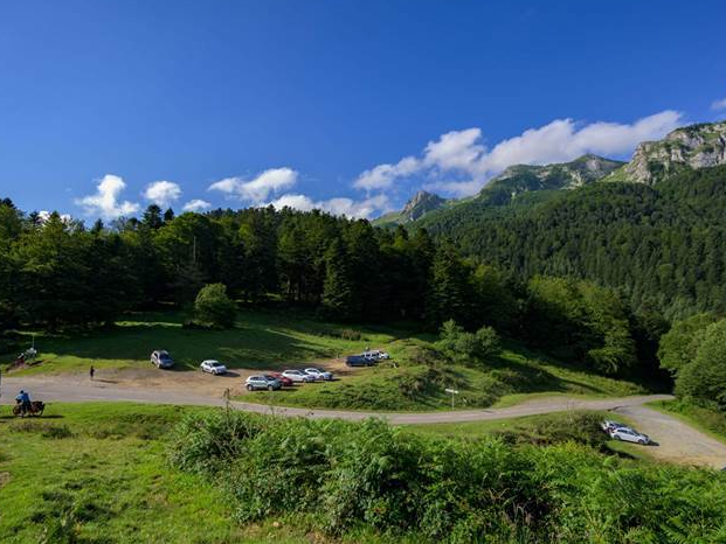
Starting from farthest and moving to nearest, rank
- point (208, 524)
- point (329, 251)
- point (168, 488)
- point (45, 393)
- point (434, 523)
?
point (329, 251) > point (45, 393) > point (168, 488) > point (208, 524) > point (434, 523)

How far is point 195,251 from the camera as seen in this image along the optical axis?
6937cm

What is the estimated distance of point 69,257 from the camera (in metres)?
47.0

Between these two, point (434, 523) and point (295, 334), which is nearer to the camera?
point (434, 523)

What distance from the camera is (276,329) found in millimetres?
54835

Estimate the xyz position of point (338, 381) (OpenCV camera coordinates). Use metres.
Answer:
(-2.17, 10.23, 36.87)

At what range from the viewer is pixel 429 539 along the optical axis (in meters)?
5.88

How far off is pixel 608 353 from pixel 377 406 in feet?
172

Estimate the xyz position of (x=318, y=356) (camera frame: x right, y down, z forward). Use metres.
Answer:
(-5.00, 9.89, 46.05)

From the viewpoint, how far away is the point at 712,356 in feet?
146

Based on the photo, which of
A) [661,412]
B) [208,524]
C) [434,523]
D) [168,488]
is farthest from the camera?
[661,412]

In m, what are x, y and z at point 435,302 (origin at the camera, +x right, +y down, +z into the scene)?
(12.28, 5.30, 65.29)

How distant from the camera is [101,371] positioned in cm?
3609

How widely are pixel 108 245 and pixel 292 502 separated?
190 ft

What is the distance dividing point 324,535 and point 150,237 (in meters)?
68.8

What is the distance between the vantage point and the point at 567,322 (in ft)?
241

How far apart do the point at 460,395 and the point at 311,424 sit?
3199 cm

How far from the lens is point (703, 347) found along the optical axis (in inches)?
1874

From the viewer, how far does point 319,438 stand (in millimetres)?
7828

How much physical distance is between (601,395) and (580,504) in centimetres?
5609

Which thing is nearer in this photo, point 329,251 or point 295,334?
point 295,334

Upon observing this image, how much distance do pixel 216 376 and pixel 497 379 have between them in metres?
30.5

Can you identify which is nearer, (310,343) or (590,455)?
(590,455)
